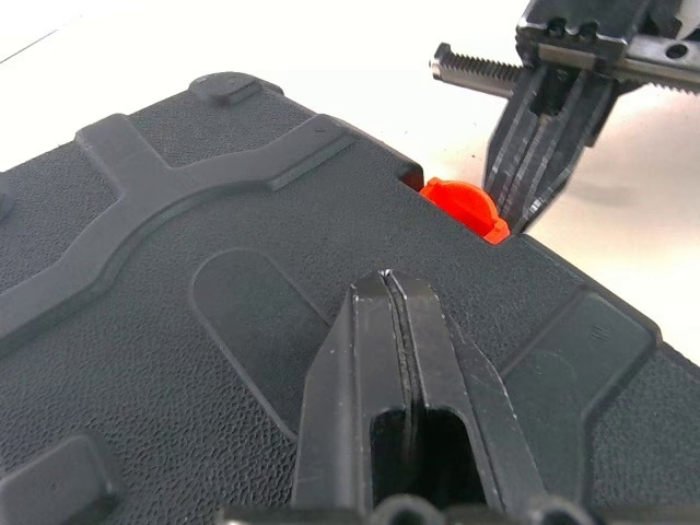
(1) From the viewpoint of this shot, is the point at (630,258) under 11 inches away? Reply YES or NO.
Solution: YES.
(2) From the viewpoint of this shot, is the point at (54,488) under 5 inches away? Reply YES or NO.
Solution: YES.
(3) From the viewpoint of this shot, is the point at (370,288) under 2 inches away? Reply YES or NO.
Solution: NO.
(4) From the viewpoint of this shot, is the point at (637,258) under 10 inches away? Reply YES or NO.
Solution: YES.
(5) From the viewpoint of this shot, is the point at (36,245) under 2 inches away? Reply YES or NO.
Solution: NO.
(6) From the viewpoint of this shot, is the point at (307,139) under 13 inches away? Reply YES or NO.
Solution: YES.
